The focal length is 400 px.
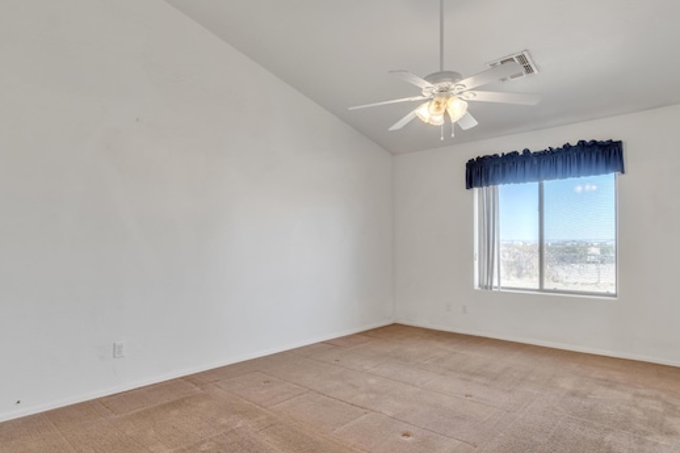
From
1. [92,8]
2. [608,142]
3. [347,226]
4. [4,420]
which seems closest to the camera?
[4,420]

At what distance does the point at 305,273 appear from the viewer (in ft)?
16.9

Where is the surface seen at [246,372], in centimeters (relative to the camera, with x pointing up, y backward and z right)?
(-150, -403, -96)

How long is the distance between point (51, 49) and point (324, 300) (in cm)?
387

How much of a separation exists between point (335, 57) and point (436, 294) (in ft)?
11.9

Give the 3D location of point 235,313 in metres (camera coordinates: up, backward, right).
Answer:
(-0.97, -4.40, -1.16)

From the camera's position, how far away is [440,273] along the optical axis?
5941 mm

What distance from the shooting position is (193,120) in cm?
415

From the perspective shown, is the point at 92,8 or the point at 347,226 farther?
the point at 347,226

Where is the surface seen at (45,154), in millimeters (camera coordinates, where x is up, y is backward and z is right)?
(578, -3243, -2378)

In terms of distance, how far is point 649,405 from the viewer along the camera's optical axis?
3.12 metres

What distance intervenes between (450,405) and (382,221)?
3.54 meters

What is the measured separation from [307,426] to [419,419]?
834 mm

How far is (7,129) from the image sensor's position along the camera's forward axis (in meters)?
3.08

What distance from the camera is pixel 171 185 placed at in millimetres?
3953

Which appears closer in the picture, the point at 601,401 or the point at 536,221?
the point at 601,401

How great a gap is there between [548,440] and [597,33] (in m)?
3.21

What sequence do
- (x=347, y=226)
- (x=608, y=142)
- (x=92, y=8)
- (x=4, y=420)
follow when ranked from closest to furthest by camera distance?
(x=4, y=420) < (x=92, y=8) < (x=608, y=142) < (x=347, y=226)

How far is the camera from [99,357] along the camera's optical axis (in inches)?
135

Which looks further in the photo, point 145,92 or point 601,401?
point 145,92

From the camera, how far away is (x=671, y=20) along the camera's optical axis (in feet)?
10.1

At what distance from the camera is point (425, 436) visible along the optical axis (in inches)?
104

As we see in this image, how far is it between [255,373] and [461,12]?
3804mm
